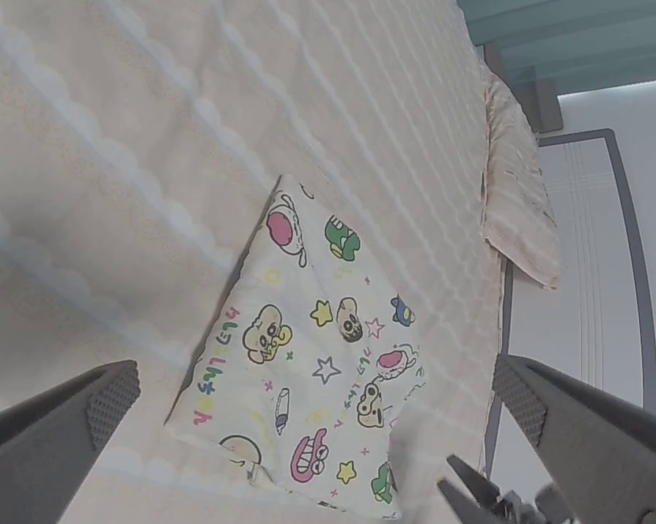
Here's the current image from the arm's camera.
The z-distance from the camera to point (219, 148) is 10.5 inches.
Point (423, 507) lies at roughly 23.4 inches from the camera.
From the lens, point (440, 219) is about 26.7 inches away.
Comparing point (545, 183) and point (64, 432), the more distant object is point (545, 183).
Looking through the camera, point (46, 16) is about 6.0 inches away.
